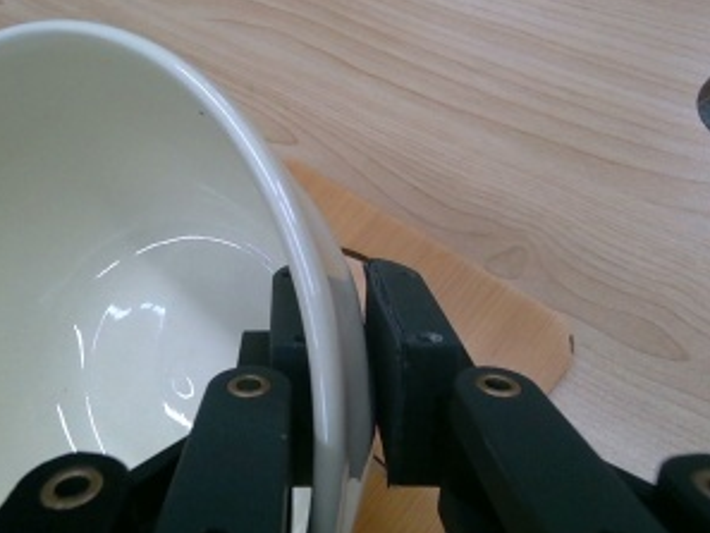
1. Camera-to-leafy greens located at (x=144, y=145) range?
This photo doesn't show any leafy greens.
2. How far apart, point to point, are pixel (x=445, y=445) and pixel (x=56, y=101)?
About 12.2 cm.
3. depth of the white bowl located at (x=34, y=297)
About 16.5 cm.
